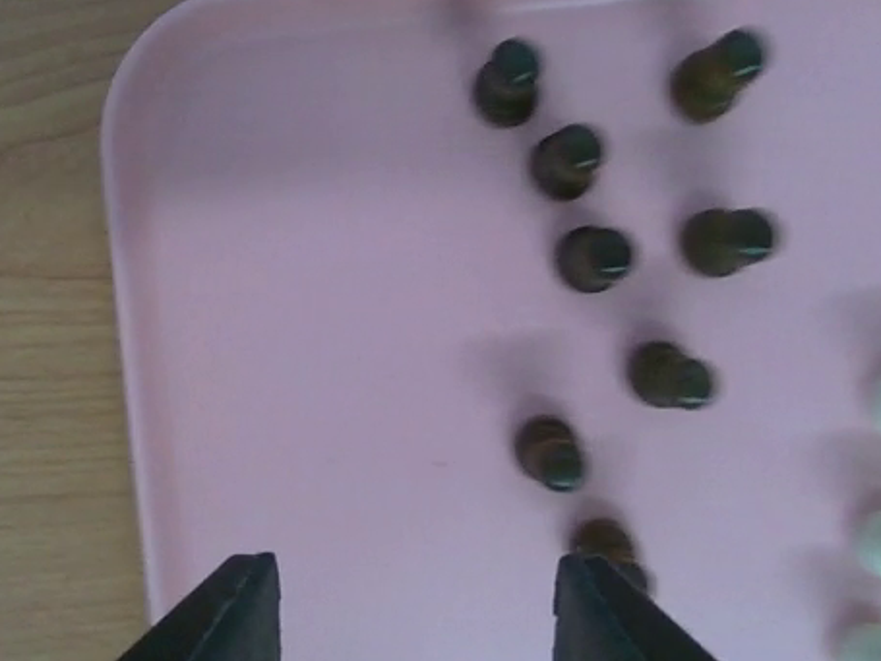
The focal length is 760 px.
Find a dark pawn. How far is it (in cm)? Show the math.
Position in the image: (707, 82)
Edges: (697, 51), (738, 92)
Apparent size = √((738 - 697)² + (92 - 51)²) = 58 px
True size ≈ 1.3 cm
Depth = focal length · true size / apparent size = 760 · 1.3 / 58 = 17.0 cm
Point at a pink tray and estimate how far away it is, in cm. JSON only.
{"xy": [341, 305], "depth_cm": 17.8}
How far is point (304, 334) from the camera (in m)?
0.18
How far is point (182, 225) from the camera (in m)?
0.18
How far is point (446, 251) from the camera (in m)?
0.18
